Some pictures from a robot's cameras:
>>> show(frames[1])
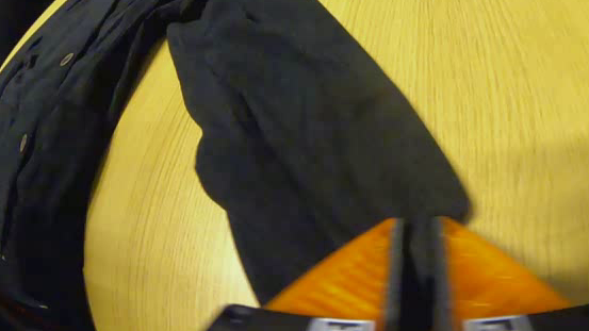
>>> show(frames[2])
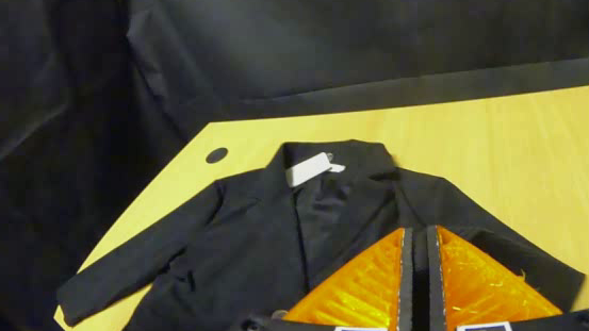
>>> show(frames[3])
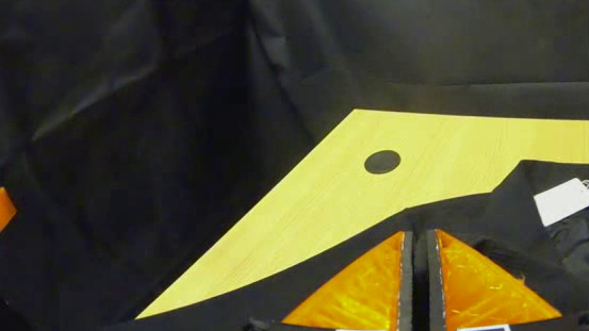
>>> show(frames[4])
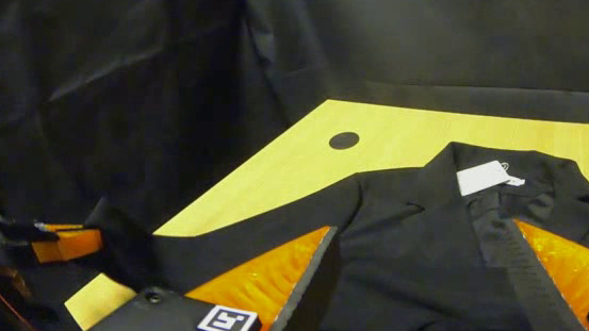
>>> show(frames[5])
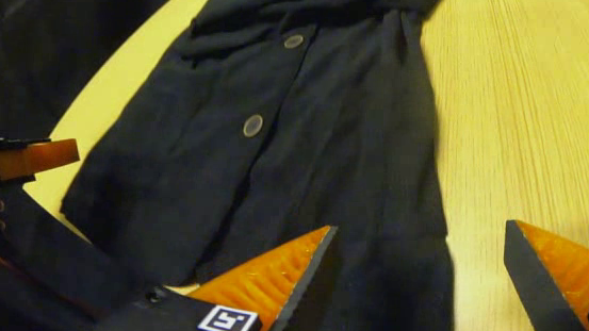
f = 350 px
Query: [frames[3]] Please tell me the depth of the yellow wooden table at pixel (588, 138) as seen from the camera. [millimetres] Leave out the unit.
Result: 331
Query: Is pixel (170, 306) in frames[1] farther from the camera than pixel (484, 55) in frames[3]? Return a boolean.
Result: False
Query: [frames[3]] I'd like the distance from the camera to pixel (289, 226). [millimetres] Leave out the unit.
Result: 459
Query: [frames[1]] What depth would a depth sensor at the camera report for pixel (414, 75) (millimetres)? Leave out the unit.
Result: 196
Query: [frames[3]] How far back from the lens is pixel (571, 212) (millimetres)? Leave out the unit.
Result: 277
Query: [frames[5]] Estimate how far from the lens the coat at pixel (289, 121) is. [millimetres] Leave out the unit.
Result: 278
